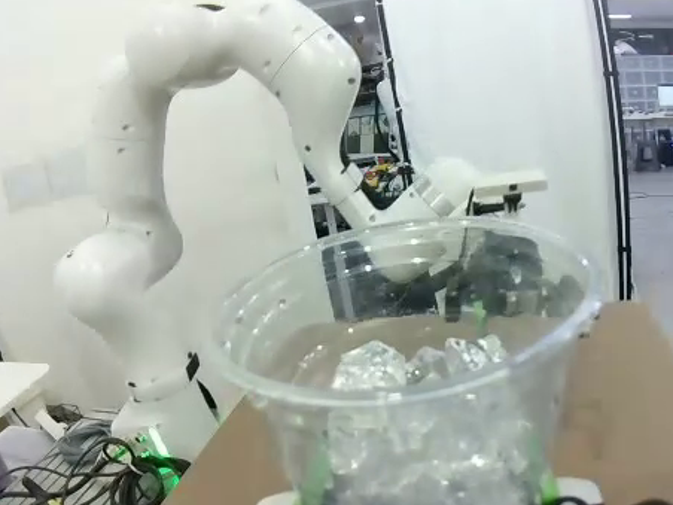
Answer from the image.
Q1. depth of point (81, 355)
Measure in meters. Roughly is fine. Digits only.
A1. 2.33

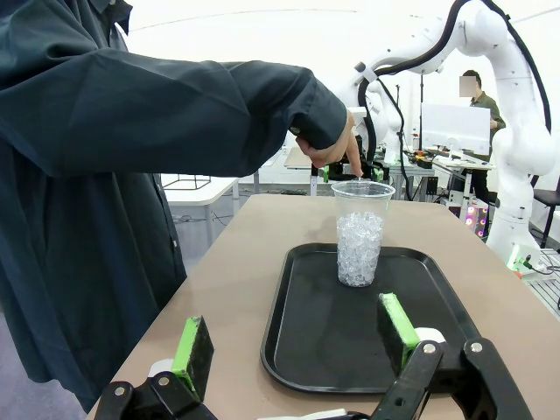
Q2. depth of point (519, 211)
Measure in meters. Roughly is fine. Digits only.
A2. 0.67

